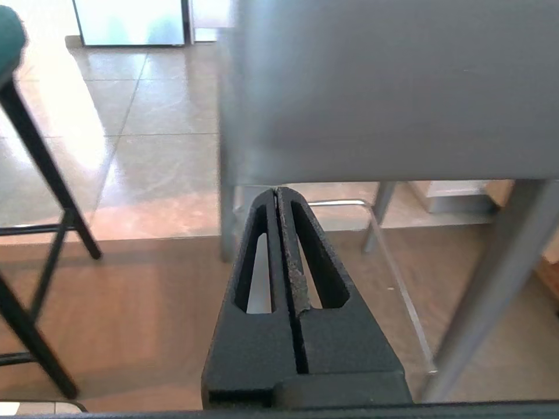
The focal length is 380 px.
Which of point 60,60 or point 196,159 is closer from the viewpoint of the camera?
point 196,159

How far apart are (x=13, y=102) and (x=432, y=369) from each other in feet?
2.880

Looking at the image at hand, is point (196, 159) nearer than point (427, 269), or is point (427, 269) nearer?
point (427, 269)

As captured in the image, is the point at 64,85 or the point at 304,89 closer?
the point at 304,89

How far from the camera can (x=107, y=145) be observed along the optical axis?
138.8cm

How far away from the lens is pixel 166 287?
0.913 metres

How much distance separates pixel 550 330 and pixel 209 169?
3.503 feet

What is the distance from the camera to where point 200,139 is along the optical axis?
147.8 cm

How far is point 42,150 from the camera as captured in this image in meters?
0.693

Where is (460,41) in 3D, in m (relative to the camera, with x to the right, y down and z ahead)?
(0.141, -0.132, 0.302)

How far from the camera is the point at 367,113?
12.95 inches

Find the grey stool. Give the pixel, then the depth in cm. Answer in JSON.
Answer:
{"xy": [414, 87], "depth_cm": 32.1}

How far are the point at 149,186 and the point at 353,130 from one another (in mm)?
1011

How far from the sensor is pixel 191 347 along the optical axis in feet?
2.616

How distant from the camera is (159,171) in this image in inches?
50.58

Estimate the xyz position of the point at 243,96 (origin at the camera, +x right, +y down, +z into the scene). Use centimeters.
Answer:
(-3.0, -9.3, 30.6)

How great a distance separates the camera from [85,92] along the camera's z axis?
1.737 m

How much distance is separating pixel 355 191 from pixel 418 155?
0.927 meters
